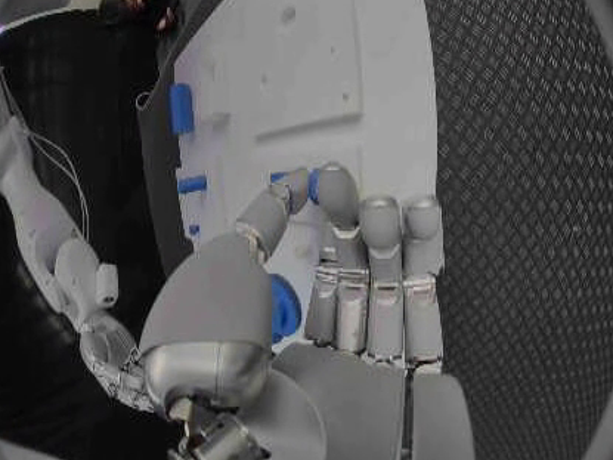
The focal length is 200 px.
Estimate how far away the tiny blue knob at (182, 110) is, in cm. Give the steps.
Physical span ≈ 6.0 cm
Edge pixels: (182, 85), (182, 133)
Span in the image = 133 − 85 = 48 px
Depth = focal length × physical span ÷ span in the image = 200 × 6.0 ÷ 48 = 25.0 cm
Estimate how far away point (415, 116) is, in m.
0.106
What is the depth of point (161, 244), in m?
0.550
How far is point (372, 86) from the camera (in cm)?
11.8
